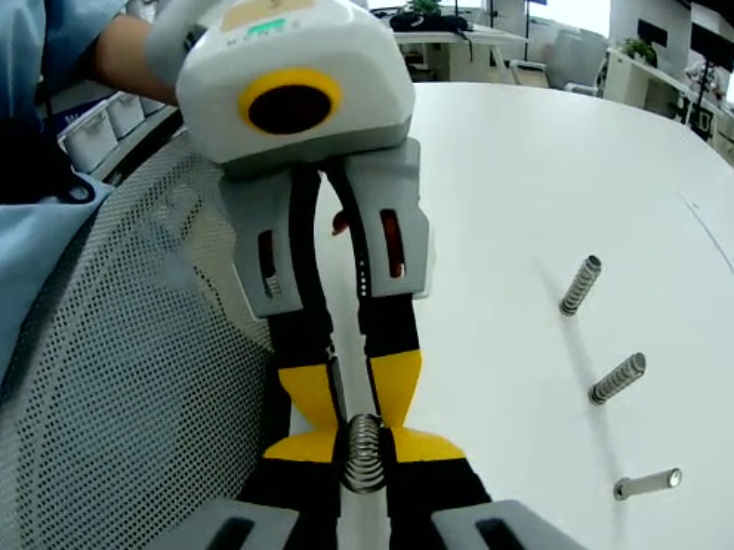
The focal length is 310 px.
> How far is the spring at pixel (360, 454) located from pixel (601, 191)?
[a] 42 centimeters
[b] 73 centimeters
a
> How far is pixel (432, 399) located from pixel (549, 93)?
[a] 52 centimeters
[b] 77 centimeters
b
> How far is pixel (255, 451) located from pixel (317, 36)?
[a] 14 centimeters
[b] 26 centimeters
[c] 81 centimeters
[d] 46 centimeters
b
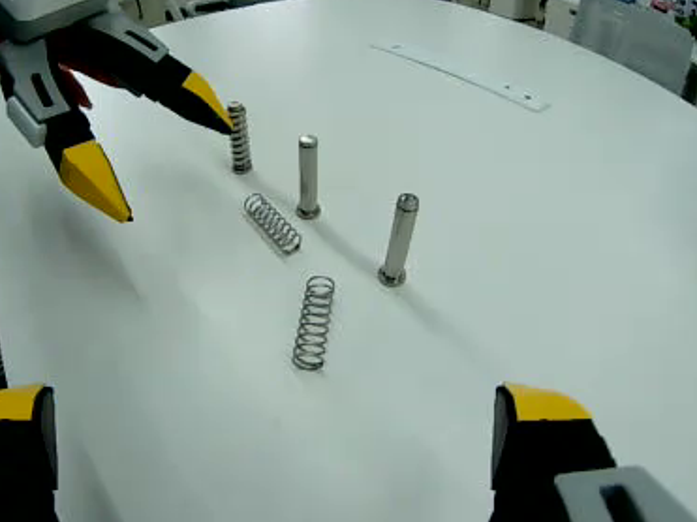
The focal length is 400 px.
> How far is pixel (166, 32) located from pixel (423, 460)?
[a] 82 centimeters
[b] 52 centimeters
a
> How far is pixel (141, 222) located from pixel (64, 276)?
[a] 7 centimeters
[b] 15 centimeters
a
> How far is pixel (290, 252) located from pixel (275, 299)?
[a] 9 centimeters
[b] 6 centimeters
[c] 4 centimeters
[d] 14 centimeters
c
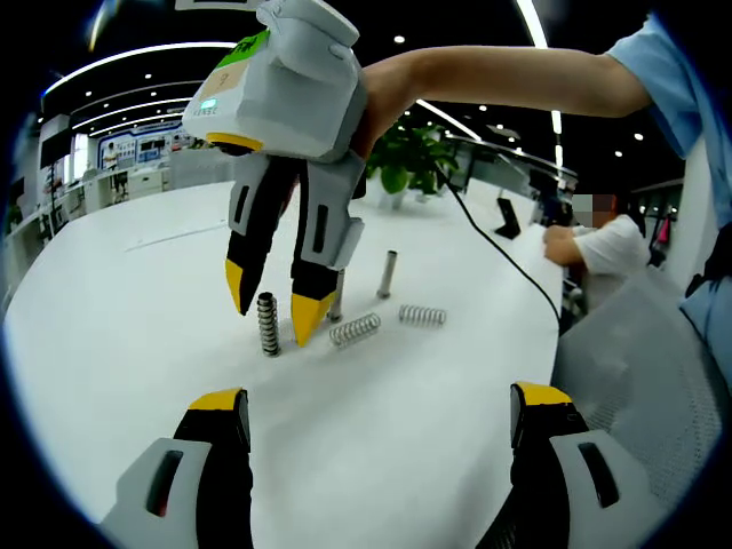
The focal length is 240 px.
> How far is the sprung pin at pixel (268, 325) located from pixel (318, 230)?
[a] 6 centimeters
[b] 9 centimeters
b
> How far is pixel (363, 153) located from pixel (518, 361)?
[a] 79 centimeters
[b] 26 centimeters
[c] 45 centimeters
b
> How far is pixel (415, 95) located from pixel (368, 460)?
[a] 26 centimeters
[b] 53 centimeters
a
